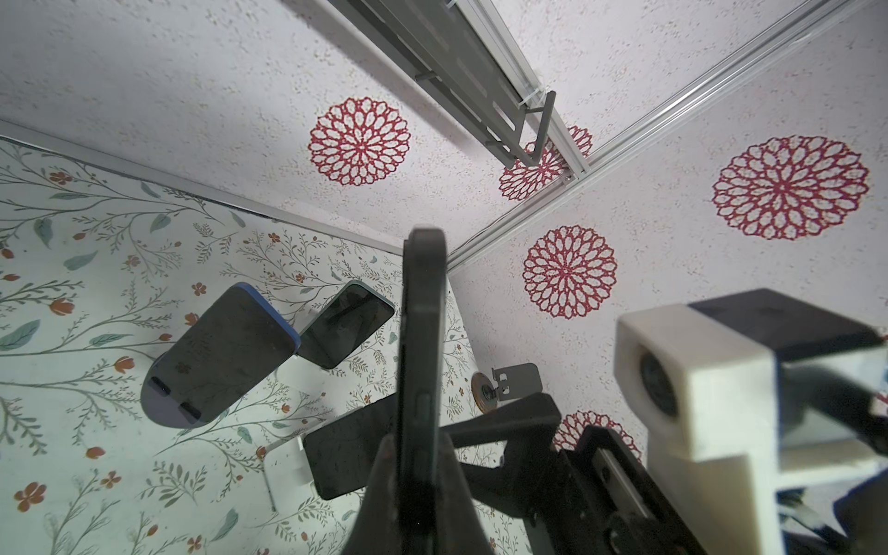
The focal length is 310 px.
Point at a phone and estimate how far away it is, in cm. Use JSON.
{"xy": [242, 340], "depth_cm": 26.1}
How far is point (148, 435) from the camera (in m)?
0.304
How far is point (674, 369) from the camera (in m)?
0.083
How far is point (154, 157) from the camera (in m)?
0.433
